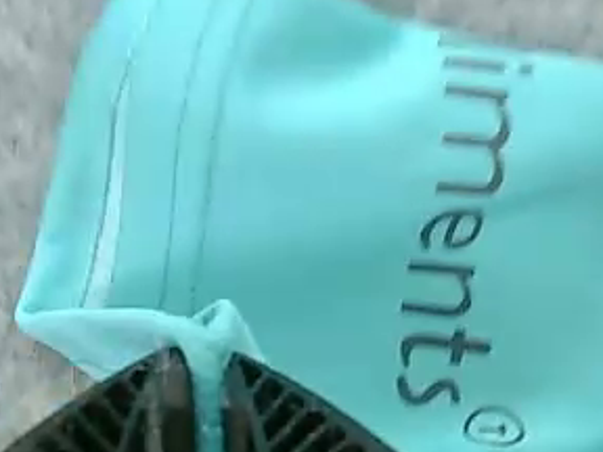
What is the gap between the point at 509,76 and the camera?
0.177 m

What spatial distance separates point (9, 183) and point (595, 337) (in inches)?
4.69

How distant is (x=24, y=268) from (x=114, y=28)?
0.171 ft

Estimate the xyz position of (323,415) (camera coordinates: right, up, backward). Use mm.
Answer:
(3, -23, -114)

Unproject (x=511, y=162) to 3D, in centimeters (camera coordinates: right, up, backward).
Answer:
(3.8, 1.2, -17.6)

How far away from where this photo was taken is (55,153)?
0.189 metres

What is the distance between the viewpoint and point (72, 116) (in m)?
0.186

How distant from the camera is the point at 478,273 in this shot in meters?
0.181

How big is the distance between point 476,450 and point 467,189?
52 mm

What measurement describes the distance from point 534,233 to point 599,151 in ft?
0.061

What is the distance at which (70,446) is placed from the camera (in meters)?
0.105

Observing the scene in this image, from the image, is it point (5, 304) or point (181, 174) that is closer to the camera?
point (181, 174)

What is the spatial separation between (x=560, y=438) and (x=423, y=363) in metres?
0.030

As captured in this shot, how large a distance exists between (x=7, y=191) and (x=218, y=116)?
51mm

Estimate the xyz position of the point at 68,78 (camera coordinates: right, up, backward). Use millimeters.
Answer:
(-46, 29, -187)

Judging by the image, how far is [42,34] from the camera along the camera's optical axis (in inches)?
7.32

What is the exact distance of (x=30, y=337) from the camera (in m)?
0.194

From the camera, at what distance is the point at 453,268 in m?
0.181

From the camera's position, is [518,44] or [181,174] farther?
[518,44]

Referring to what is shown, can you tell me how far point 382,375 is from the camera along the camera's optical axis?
184 millimetres
